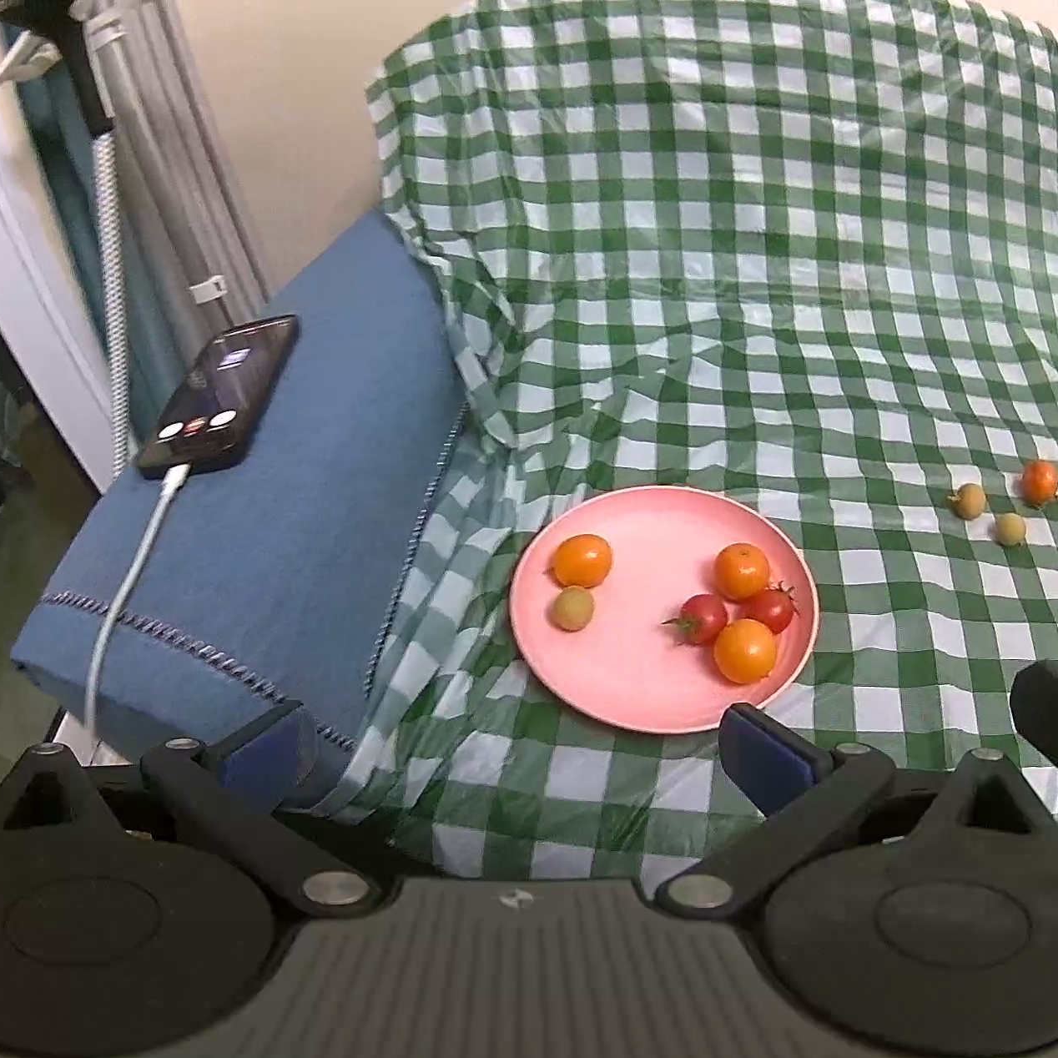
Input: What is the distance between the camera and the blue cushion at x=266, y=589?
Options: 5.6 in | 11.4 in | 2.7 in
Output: 11.4 in
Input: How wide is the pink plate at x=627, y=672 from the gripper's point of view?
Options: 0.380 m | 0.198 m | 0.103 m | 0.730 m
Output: 0.198 m
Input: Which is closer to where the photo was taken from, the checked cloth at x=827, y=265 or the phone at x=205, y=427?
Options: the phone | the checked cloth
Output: the phone
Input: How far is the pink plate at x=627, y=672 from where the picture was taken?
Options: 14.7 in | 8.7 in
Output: 14.7 in
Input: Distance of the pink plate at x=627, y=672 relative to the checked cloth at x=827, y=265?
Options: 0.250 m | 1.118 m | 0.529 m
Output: 0.529 m
